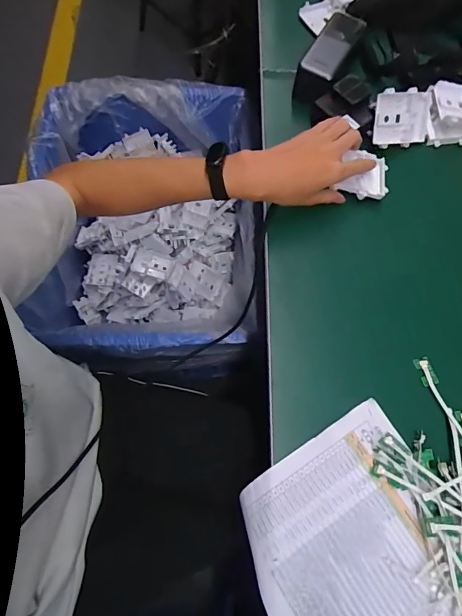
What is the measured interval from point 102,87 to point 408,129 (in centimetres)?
55.8

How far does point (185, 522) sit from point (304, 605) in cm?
20.0

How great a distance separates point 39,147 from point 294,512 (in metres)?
0.71

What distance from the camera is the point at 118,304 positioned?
864 mm

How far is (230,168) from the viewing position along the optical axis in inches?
16.77

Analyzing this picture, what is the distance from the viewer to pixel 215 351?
25.91 inches

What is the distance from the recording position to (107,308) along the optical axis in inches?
34.12

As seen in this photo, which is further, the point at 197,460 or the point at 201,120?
the point at 201,120

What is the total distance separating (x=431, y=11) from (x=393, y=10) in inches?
2.29

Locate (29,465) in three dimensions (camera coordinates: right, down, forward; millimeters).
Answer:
(-195, 153, 384)

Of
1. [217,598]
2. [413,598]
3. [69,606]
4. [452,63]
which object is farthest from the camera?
[217,598]

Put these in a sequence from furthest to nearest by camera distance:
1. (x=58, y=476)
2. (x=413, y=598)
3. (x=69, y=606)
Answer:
(x=69, y=606) → (x=58, y=476) → (x=413, y=598)

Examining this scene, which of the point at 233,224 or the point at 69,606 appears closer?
the point at 69,606

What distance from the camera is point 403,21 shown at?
60.1cm

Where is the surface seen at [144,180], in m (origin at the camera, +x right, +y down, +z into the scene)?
(-0.099, -0.145, 0.453)

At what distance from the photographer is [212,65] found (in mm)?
1211

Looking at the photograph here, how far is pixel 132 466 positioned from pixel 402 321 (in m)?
0.41

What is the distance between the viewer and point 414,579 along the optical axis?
1.235ft

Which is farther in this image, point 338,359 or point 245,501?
point 338,359

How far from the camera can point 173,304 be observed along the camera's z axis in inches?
33.82

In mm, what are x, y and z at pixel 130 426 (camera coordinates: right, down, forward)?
(-150, 176, 590)

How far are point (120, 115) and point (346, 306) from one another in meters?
0.61

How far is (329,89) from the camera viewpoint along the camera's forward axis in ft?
1.74
